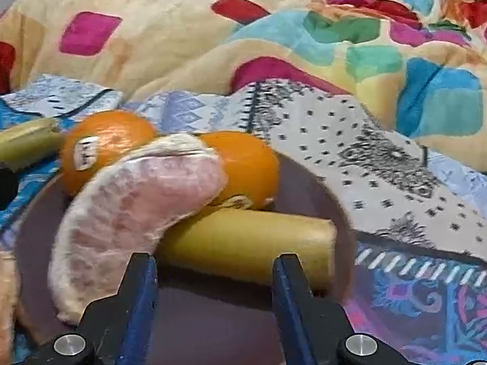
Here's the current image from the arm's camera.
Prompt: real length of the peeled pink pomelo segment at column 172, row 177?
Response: Roughly 10.7cm at its longest.

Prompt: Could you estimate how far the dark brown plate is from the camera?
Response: About 19.7cm from the camera.

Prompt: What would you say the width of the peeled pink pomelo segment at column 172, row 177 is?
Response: Close to 4.8cm.

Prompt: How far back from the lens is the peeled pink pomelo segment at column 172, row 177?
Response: Around 20.7cm.

